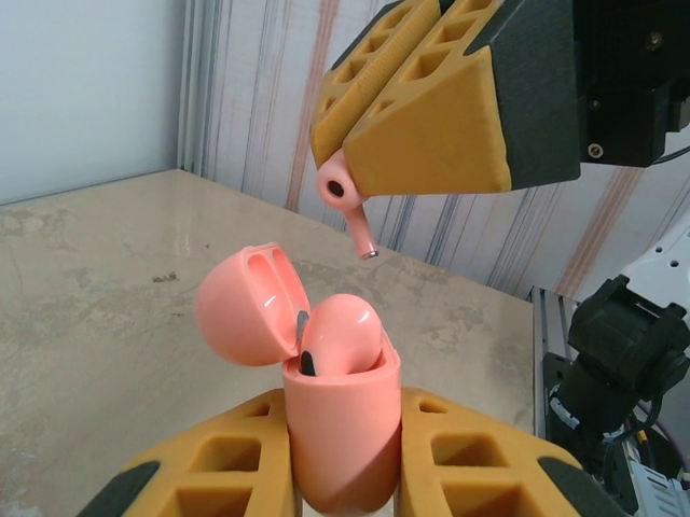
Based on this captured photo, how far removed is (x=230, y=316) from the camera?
73 millimetres

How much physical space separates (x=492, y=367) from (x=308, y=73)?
1.892 feet

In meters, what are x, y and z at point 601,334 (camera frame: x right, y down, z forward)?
(0.230, 0.070, 0.368)

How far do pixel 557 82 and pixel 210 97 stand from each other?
0.85m

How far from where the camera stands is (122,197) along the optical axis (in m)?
0.67

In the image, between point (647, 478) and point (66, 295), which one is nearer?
point (647, 478)

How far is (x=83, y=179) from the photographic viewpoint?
76.1 cm

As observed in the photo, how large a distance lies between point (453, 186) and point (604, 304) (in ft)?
1.14

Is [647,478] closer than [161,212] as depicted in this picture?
Yes

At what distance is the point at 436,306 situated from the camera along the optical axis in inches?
22.96

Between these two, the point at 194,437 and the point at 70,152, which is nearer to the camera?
the point at 194,437

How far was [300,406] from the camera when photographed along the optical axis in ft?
0.23

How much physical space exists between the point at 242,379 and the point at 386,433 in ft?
1.11

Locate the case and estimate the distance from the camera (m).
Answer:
(340, 452), 0.069 m

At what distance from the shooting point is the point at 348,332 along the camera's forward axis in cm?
7.4

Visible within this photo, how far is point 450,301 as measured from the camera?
0.61 meters

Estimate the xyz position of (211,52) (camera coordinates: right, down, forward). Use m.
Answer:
(-0.249, -0.393, 0.805)

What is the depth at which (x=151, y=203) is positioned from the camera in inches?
26.70
